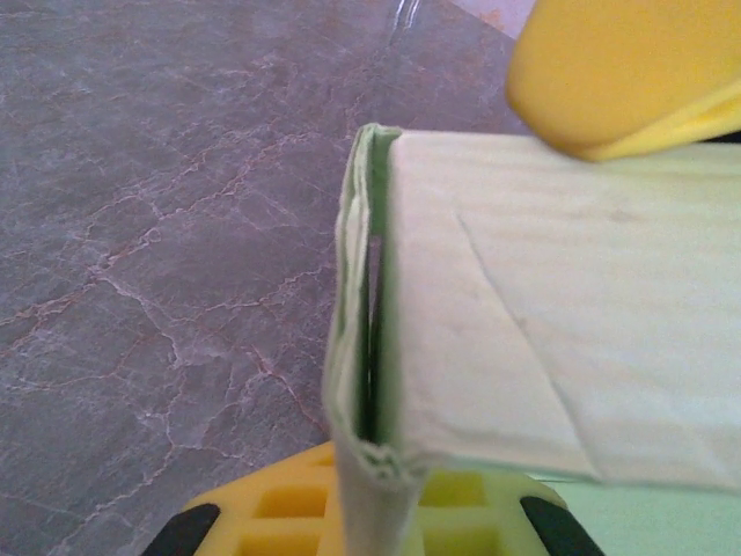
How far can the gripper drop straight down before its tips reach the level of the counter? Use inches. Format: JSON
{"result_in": 1.3}
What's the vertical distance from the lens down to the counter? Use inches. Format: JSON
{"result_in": 4.7}
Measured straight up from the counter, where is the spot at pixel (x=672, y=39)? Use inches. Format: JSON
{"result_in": 4.5}
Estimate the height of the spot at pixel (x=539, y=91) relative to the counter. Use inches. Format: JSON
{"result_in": 4.1}
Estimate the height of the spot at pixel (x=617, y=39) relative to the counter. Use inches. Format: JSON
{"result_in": 4.4}
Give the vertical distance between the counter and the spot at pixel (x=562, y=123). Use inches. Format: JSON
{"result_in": 4.1}
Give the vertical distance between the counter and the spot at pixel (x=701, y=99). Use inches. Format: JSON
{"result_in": 4.4}
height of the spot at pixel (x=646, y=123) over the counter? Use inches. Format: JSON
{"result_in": 4.3}
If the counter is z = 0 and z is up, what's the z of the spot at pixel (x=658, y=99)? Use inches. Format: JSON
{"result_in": 4.3}
